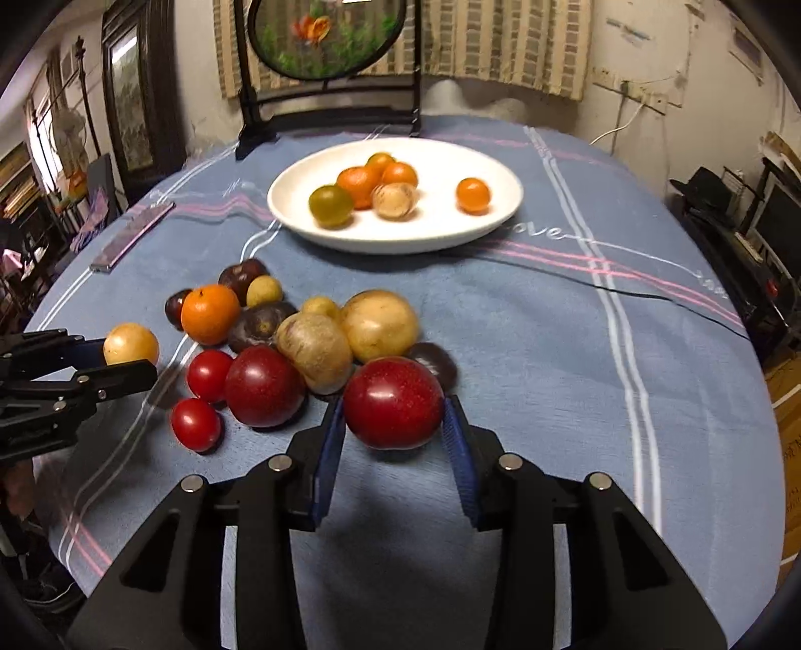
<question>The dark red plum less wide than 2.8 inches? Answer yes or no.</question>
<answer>yes</answer>
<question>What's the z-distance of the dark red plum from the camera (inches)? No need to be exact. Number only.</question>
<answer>4</answer>
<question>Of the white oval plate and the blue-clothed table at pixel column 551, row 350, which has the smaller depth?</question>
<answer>blue-clothed table</answer>
